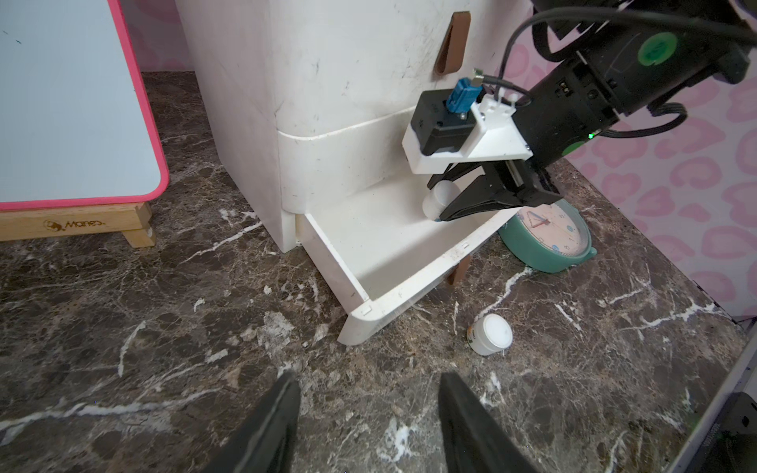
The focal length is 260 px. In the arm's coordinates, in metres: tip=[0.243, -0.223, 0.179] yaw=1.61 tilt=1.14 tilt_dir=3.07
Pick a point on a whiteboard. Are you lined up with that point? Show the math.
Whiteboard: at (80, 142)
Going straight down, the gripper lands at: (325, 424)
Gap right in the image ≈ -0.215 m
Gap up in the image ≈ 0.161 m
Image right, in the arm's axes = (cos(yaw), sin(yaw)) = (cos(1.61), sin(1.61)) = (-0.039, 0.999)
Image up, in the arm's axes = (-sin(yaw), cos(yaw)) = (-0.999, -0.039)
Move = gap right × image right + gap up × image up = -0.215 × (-0.039, 0.999) + 0.161 × (-0.999, -0.039) = (-0.152, -0.221) m
New position = tip + move = (0.243, -0.223) + (-0.152, -0.221) = (0.091, -0.444) m
Distance to move = √((-0.152)² + (-0.221)²) = 0.268 m
Lined up (within 0.02 m)? 0.268 ≥ 0.02, so no
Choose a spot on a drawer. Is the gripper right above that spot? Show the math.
Drawer: at (382, 253)
Going straight down, the gripper lands at: (325, 424)
Gap right in the image ≈ 0.050 m
Gap up in the image ≈ 0.159 m
Image right, in the arm's axes = (cos(yaw), sin(yaw)) = (cos(1.61), sin(1.61)) = (-0.039, 0.999)
Image up, in the arm's axes = (-sin(yaw), cos(yaw)) = (-0.999, -0.039)
Move = gap right × image right + gap up × image up = 0.050 × (-0.039, 0.999) + 0.159 × (-0.999, -0.039) = (-0.161, 0.044) m
New position = tip + move = (0.243, -0.223) + (-0.161, 0.044) = (0.082, -0.179) m
Distance to move = √((-0.161)² + 0.044²) = 0.167 m
Lined up (within 0.02 m)? 0.167 ≥ 0.02, so no
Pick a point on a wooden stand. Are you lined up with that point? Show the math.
Wooden stand: at (122, 217)
Going straight down, the gripper lands at: (325, 424)
Gap right in the image ≈ -0.188 m
Gap up in the image ≈ 0.128 m
Image right, in the arm's axes = (cos(yaw), sin(yaw)) = (cos(1.61), sin(1.61)) = (-0.039, 0.999)
Image up, in the arm's axes = (-sin(yaw), cos(yaw)) = (-0.999, -0.039)
Move = gap right × image right + gap up × image up = -0.188 × (-0.039, 0.999) + 0.128 × (-0.999, -0.039) = (-0.121, -0.193) m
New position = tip + move = (0.243, -0.223) + (-0.121, -0.193) = (0.122, -0.416) m
Distance to move = √((-0.121)² + (-0.193)²) = 0.228 m
Lined up (within 0.02 m)? 0.228 ≥ 0.02, so no
